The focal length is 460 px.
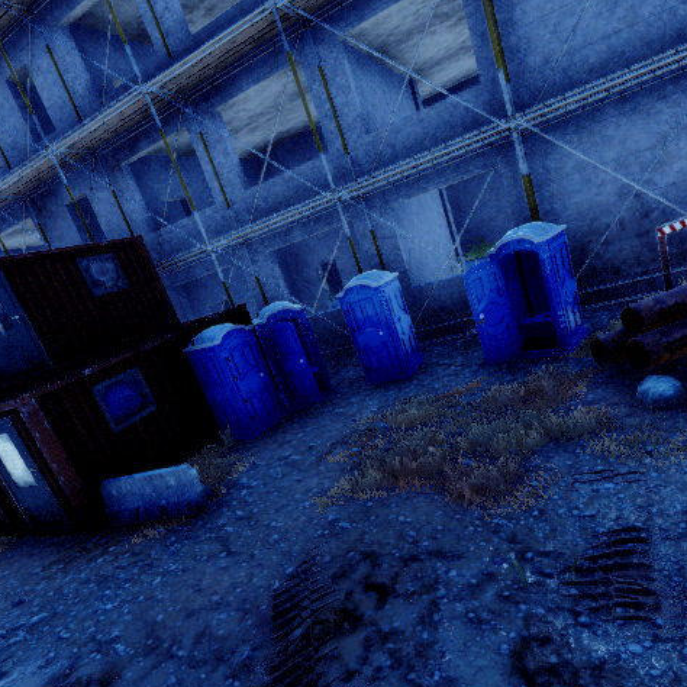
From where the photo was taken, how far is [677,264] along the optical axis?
32.9 feet

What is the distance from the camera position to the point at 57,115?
15.7 metres

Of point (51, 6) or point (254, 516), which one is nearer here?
point (254, 516)

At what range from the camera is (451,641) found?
357 cm

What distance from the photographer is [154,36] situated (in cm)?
1345

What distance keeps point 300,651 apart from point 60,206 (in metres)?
17.7

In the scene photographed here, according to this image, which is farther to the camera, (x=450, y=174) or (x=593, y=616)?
(x=450, y=174)

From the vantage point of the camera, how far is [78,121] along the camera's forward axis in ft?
50.6

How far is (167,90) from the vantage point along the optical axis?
12.8 metres

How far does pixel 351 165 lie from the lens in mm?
12078

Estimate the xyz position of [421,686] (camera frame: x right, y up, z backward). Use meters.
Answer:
(0.59, -2.59, -3.32)

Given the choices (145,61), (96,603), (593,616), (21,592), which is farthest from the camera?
(145,61)

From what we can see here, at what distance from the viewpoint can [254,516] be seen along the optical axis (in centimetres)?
667

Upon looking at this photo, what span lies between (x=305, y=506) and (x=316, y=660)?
105 inches

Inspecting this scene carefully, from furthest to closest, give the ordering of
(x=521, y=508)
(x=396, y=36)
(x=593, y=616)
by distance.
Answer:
(x=396, y=36)
(x=521, y=508)
(x=593, y=616)

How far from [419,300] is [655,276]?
5520 millimetres

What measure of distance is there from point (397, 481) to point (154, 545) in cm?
380

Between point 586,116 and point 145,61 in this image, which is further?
point 145,61

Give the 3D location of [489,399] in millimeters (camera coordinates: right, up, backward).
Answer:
(2417, -940, -7500)

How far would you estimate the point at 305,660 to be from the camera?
390 cm

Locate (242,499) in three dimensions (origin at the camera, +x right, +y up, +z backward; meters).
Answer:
(-1.59, -2.51, -7.35)

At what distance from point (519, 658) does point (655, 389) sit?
4.21m

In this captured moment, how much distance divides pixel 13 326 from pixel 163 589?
7.14 metres
